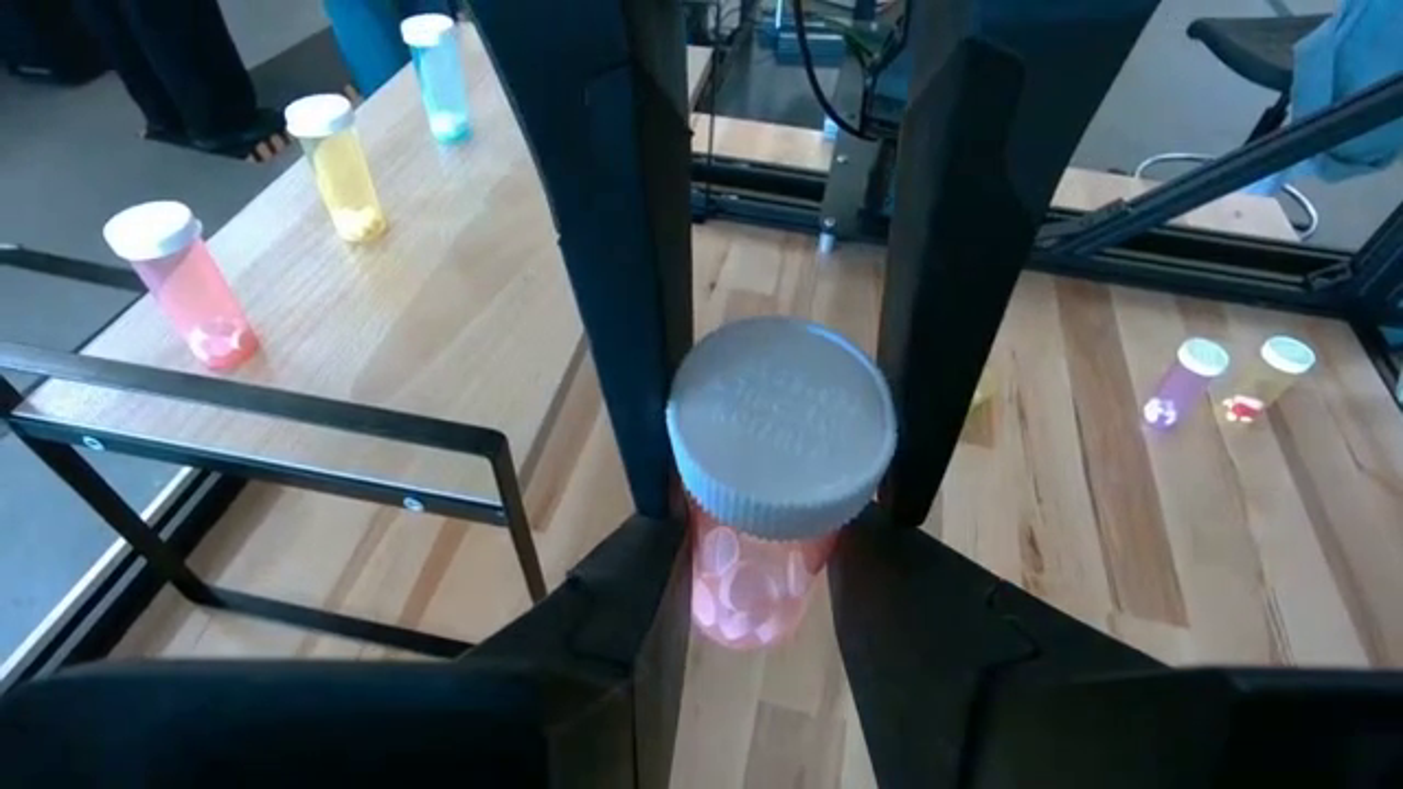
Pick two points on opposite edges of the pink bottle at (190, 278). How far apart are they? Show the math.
True span ~ 2.6 cm
Endpoints: (158, 304), (213, 261)
Span in the image = sqrt((213 - 158)**2 + (304 - 261)**2) = 70 px
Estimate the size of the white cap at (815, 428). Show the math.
True span ~ 2.5 cm
Endpoints: (669, 428), (895, 428)
Span in the image = 895 - 669 = 226 px
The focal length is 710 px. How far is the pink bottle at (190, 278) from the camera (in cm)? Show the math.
Depth = focal length * true span / span in the image = 710 * 2.6 / 70 = 26.4 cm
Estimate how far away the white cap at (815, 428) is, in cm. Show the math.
Depth = focal length * true span / span in the image = 710 * 2.5 / 226 = 7.9 cm
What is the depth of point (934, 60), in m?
0.079
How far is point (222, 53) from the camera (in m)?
2.306
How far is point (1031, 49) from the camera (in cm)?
7.3
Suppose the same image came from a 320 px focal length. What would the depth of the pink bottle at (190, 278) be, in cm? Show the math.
Depth = focal length * true span / span in the image = 320 * 2.6 / 70 = 11.9 cm
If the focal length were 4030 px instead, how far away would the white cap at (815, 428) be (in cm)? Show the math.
Depth = focal length * true span / span in the image = 4030 * 2.5 / 226 = 44.6 cm
